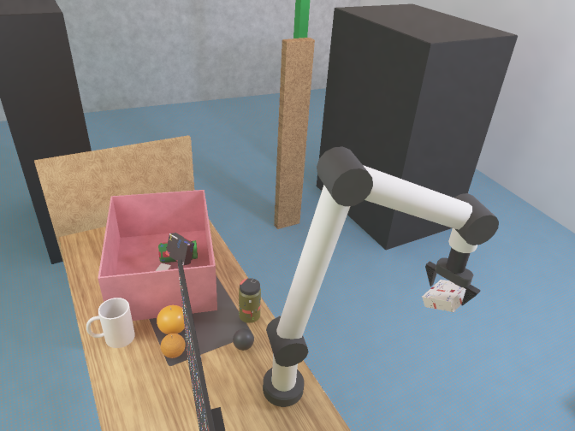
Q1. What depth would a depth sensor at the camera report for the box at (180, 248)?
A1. 1.42 m

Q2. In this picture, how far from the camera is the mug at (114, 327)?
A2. 1.19 m

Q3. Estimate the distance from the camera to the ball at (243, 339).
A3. 1.21 m

